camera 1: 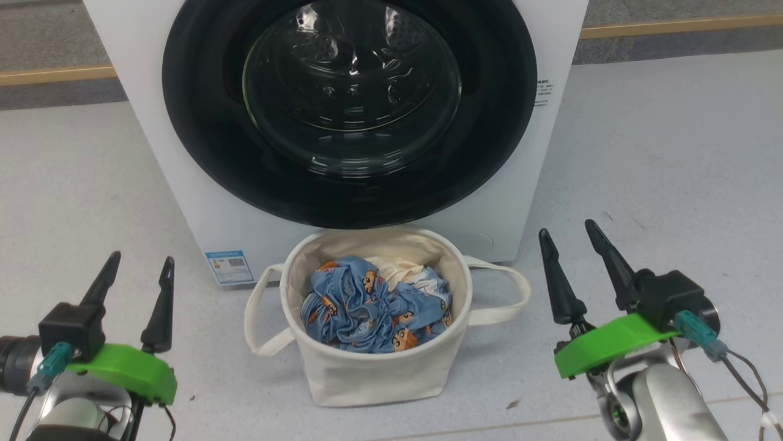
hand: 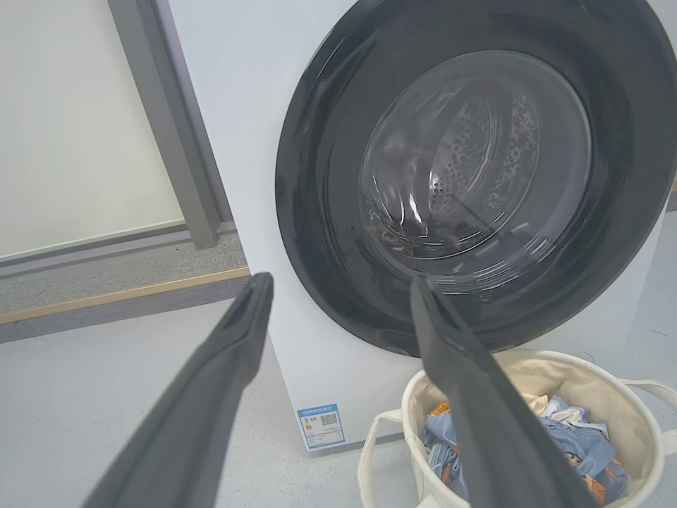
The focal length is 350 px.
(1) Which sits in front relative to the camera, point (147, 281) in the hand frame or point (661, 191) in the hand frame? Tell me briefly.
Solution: Going with point (661, 191) in the hand frame.
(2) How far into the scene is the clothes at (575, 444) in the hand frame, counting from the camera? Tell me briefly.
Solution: Approximately 0.419 metres.
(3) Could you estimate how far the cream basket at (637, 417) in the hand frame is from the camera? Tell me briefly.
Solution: 0.402 metres from the camera.
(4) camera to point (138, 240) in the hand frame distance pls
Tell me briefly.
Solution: Estimated at 1.205 metres.
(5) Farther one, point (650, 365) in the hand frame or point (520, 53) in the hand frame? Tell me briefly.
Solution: Point (650, 365) in the hand frame is more distant.
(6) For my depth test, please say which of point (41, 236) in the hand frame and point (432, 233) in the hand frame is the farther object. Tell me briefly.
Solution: I think point (41, 236) in the hand frame.
